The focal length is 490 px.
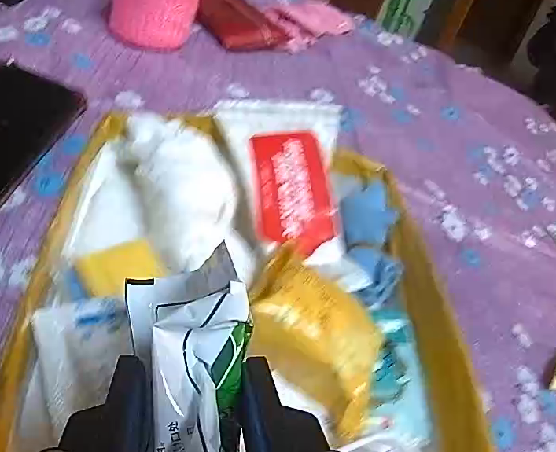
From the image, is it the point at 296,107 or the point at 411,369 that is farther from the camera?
the point at 296,107

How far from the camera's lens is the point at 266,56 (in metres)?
0.494

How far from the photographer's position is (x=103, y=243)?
0.223 meters

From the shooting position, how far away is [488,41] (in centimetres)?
435.7

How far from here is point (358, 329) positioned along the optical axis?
20.7 centimetres

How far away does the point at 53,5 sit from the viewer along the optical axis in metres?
0.408

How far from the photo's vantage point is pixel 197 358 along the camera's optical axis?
0.338 feet

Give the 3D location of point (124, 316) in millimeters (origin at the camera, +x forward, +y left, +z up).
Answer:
(163, 54, -32)

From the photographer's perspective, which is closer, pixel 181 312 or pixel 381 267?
pixel 181 312

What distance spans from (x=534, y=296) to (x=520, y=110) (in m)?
0.514

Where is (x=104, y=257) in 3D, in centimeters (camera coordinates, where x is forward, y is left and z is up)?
(18.5, 6.9, -1.3)

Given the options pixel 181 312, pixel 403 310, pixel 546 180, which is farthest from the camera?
pixel 546 180

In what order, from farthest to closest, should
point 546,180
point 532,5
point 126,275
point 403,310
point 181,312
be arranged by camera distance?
point 532,5
point 546,180
point 403,310
point 126,275
point 181,312

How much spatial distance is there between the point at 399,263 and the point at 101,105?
23.1 centimetres

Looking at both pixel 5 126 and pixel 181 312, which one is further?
pixel 5 126

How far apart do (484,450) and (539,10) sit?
16.704ft

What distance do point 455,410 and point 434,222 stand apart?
0.633 ft

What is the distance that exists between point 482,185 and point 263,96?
24.1 cm

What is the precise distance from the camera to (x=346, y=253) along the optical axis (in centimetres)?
26.5

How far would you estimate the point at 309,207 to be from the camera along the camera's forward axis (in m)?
0.247

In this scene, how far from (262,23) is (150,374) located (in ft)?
1.524

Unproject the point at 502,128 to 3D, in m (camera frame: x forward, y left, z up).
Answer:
(0.645, -0.332, 0.141)

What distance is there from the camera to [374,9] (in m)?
1.250
